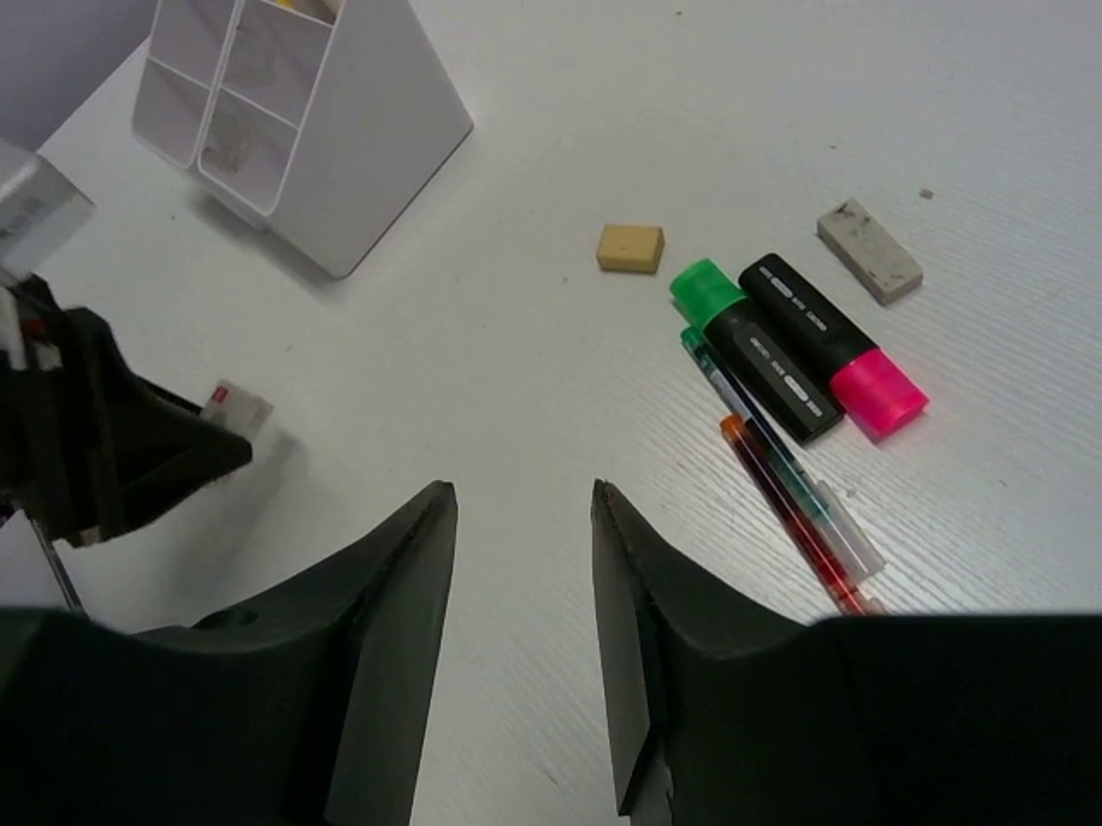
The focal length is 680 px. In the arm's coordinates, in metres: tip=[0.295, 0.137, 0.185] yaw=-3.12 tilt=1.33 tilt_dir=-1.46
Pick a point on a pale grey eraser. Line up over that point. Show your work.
Pale grey eraser: pixel (854, 236)
Where the gripper would land: (663, 615)
Offset right in the picture ≈ 0.106 m
Offset up in the picture ≈ 0.170 m
Picture right, in the arm's axes = (cos(yaw), sin(yaw)) = (cos(-3.12), sin(-3.12)) = (-1.000, -0.022)
Picture up, in the arm's axes = (-sin(yaw), cos(yaw)) = (0.022, -1.000)
Move = offset right × picture right + offset up × picture up = 0.106 × (-1.000, -0.022) + 0.170 × (0.022, -1.000) = (-0.102, -0.172) m
Target = tip + move = (0.295, 0.137) + (-0.102, -0.172) = (0.193, -0.035) m
Length of the move = √((-0.102)² + (-0.172)²) = 0.200 m
Lined up to begin with (within 0.02 m)? 0.200 ≥ 0.02, so no
